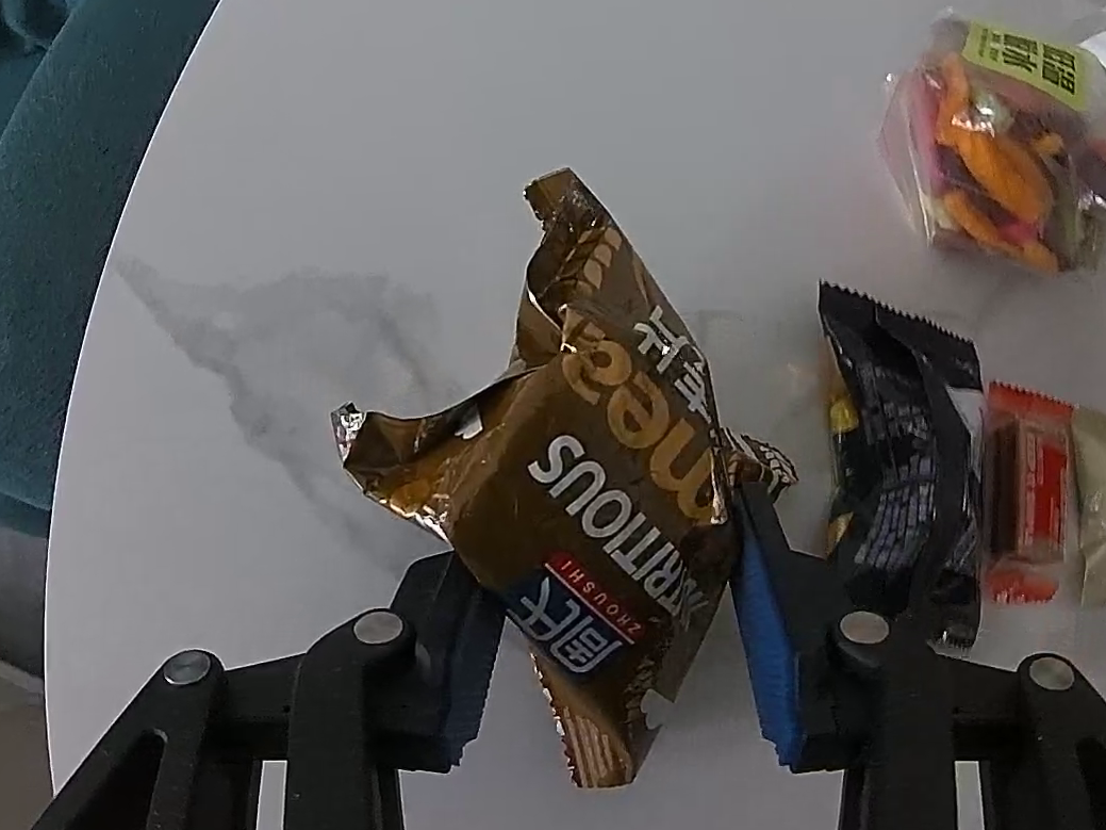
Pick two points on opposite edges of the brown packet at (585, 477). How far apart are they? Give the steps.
Real size ≈ 4.6 cm
Opposite edges: (467, 565), (710, 386)
Size in the image = √((710 - 467)² + (565 - 386)²) = 302 px
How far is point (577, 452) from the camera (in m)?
0.09
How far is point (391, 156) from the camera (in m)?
0.15
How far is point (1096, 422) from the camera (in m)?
0.17
